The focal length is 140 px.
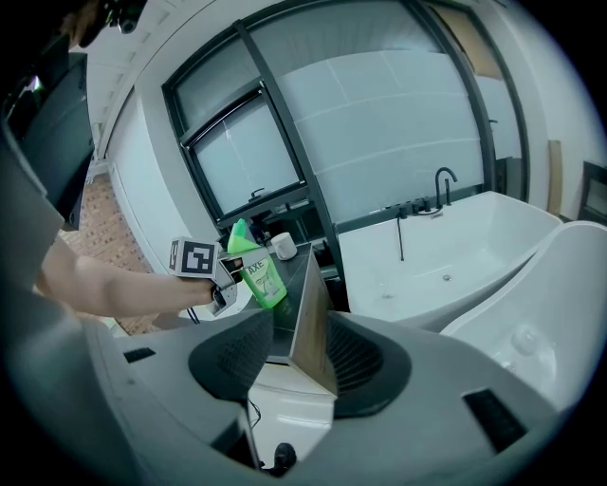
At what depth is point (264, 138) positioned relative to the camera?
0.90 metres

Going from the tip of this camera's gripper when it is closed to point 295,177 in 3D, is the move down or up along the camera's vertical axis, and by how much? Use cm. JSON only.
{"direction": "up", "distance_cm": 51.2}

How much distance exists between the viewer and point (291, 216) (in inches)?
50.26

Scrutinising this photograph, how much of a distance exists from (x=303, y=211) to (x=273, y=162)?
46.6cm

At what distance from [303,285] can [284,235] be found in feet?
0.76

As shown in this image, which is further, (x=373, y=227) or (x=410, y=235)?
(x=373, y=227)

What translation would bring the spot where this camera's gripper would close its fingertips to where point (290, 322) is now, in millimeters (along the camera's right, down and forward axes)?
(-16, 134, 194)

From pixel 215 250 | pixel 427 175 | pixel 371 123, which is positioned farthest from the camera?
pixel 427 175

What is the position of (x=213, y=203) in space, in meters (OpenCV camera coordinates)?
(-0.790, -0.335, 1.167)

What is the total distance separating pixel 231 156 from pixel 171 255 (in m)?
1.10

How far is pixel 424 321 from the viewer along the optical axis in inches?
13.12

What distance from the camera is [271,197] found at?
41.21 inches

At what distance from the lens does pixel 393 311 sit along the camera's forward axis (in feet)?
1.30

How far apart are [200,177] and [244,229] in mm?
1187

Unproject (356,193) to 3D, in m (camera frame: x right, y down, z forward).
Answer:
(0.411, -0.351, 0.997)

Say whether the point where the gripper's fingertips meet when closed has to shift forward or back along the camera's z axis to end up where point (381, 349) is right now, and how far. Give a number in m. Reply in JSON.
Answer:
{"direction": "back", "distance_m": 0.049}

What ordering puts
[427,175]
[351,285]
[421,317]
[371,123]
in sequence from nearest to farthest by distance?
[421,317]
[351,285]
[371,123]
[427,175]

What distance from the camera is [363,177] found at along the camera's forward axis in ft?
3.08

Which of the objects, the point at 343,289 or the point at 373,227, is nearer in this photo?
the point at 373,227

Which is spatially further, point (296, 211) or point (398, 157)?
point (296, 211)

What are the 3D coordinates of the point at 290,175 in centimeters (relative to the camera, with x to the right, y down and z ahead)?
(-7.4, -48.1, 100.1)

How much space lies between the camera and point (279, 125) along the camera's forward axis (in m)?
0.82

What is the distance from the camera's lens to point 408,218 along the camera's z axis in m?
0.86

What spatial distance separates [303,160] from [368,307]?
0.90m

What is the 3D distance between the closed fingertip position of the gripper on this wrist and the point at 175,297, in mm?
232

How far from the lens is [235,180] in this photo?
3.545 feet

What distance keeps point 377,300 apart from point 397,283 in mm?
128
